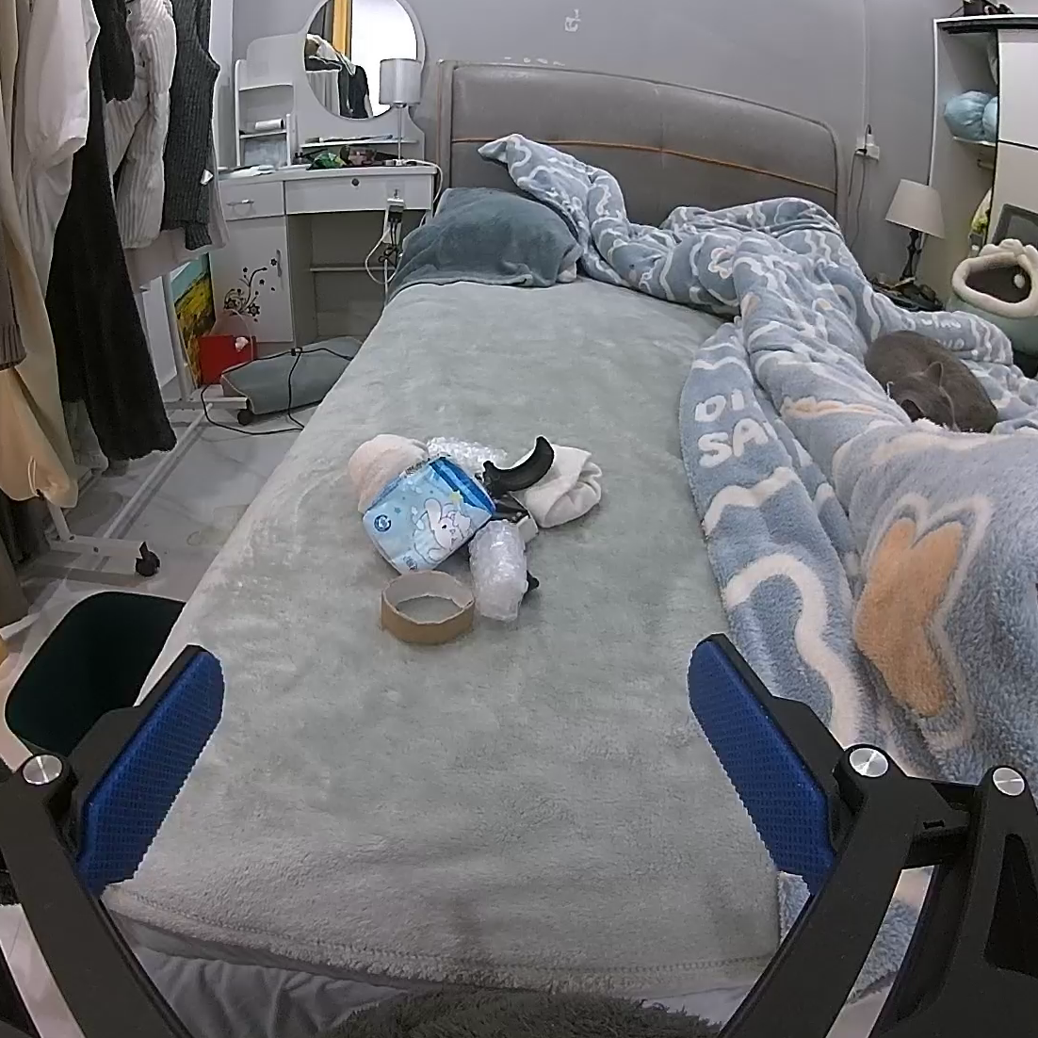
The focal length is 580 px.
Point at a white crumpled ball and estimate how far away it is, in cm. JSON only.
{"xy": [383, 462], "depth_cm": 40.2}
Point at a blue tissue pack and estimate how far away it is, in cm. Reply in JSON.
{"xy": [426, 523], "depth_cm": 37.5}
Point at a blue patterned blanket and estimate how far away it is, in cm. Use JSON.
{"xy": [909, 446], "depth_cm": 24.8}
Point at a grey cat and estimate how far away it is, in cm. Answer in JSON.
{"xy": [932, 394], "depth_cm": 57.0}
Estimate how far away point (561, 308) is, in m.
0.976
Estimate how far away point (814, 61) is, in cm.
148.4
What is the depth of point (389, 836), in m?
0.216
